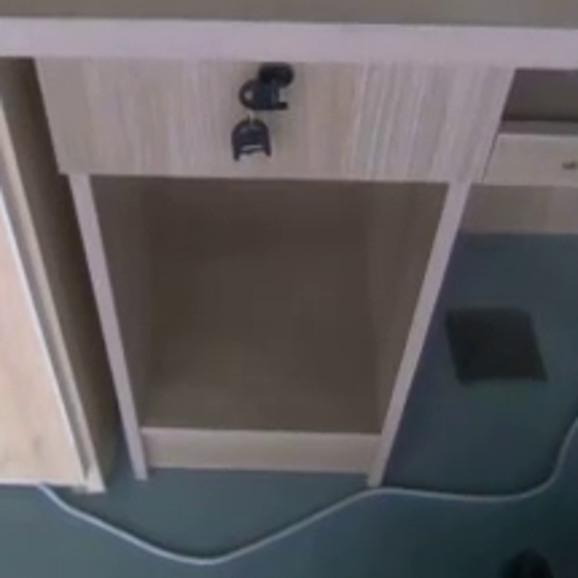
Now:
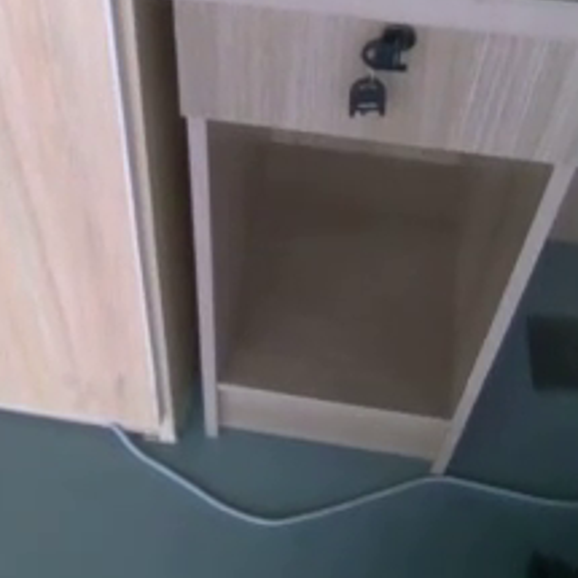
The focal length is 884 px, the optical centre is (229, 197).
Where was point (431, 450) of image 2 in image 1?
[365, 464]
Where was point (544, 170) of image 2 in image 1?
[440, 189]
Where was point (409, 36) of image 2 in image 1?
[286, 73]
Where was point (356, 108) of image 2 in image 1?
[240, 151]
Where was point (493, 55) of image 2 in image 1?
[374, 83]
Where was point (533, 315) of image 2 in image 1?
[448, 313]
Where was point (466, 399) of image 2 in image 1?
[393, 410]
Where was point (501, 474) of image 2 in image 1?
[436, 477]
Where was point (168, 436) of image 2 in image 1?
[95, 486]
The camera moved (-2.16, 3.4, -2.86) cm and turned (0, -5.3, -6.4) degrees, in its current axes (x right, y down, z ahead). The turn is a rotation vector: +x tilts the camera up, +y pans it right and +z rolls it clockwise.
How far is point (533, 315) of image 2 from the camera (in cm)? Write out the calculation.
Same point in image 1: (448, 313)
Lens distortion: small
With the camera's turn undone = (448, 313) rotated by (0, 5.3, 6.4) degrees = (522, 345)
Disparity in y = 345 − 315 = 30 px
Pixels from centre = 345 − 197 = 148 px
Depth = (focal length × move down − pixels from centre × move ahead) / disparity = (884 × 3.4 − 148 × (-2.86)) / 30 = (3005.6 − (-423.28)) / 30 = 3428.88 / 30 = 114.3 cm
